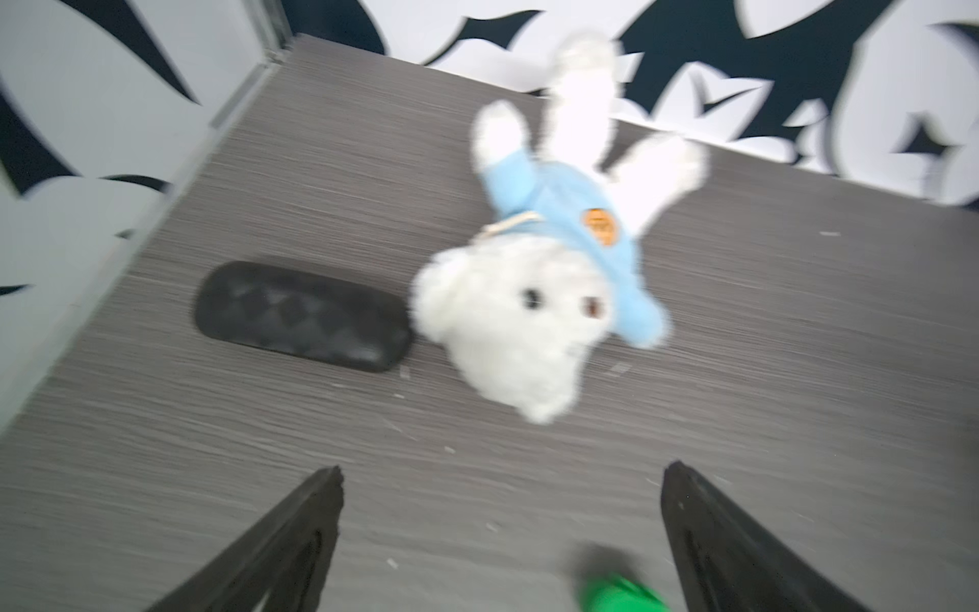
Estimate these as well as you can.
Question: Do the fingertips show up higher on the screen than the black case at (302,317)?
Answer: No.

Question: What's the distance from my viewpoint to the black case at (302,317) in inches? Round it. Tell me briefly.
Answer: About 10 in.

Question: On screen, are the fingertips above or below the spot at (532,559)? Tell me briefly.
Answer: In the image, the fingertips are above the spot at (532,559).

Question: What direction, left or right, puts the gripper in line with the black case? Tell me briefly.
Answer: Left, that's it.

